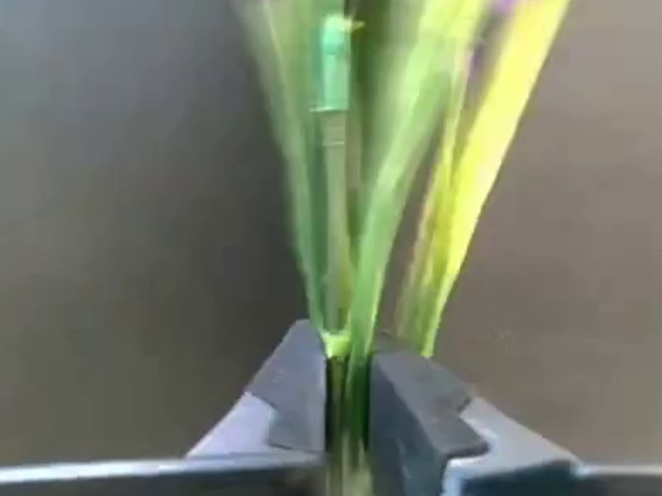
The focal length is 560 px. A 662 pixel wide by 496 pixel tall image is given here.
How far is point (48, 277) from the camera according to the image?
125mm

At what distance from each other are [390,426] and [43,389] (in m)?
0.090

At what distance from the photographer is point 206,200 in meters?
0.129

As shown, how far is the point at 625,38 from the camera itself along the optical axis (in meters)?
0.140

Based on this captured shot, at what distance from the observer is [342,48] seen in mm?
104

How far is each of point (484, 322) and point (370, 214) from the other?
50 mm

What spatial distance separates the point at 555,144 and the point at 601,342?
2.07 inches

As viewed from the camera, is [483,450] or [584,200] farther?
[584,200]

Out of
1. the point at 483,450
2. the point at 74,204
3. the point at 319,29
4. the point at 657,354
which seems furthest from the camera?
the point at 657,354

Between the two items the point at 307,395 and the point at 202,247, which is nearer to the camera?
the point at 307,395

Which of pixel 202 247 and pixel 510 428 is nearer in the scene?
pixel 510 428

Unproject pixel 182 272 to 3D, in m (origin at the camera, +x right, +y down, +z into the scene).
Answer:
(-0.035, 0.006, 0.129)

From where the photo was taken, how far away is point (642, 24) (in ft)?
0.461

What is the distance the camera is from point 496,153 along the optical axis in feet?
0.432

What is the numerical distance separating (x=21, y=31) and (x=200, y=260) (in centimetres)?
6.4

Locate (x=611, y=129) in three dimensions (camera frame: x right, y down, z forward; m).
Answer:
(0.070, -0.030, 0.141)

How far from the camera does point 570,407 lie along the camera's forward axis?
14.6cm

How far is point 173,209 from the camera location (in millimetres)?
128

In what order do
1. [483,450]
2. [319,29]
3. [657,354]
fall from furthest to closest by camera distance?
[657,354], [319,29], [483,450]

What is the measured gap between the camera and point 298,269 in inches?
5.22

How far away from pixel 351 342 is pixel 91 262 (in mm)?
67

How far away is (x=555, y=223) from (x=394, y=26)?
66 mm

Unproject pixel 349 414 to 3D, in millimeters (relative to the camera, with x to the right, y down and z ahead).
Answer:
(3, 28, 93)
